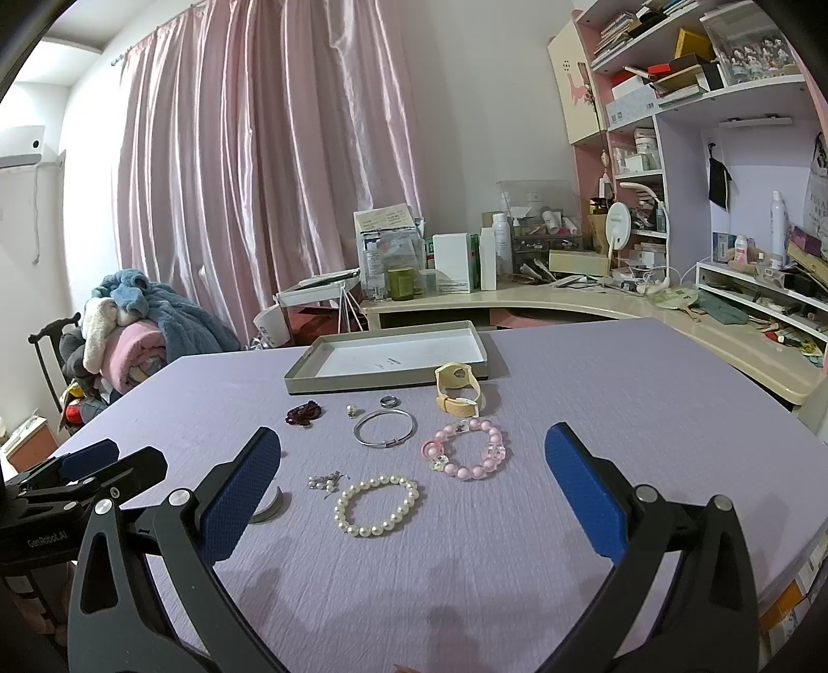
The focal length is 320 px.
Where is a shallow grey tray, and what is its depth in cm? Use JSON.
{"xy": [401, 356], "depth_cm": 53.8}
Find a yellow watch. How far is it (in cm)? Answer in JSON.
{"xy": [455, 375], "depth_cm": 40.3}
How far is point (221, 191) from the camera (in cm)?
110.2
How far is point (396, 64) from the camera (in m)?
0.923
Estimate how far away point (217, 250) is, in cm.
117.0
